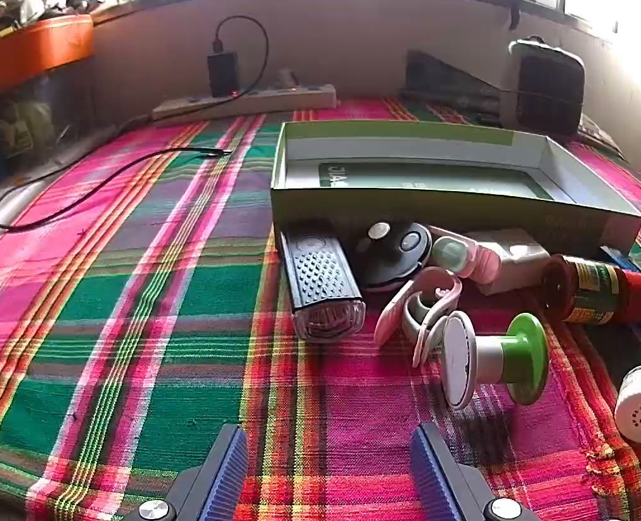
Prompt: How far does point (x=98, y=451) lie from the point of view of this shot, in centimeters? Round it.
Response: Approx. 11 centimeters

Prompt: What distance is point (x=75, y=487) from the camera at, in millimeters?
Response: Approx. 99 millimeters

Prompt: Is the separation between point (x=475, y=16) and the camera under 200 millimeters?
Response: No

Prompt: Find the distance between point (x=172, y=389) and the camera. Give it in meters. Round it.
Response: Approx. 0.14 meters

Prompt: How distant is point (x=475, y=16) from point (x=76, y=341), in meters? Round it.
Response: Approx. 0.68 meters

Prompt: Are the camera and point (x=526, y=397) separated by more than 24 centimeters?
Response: No

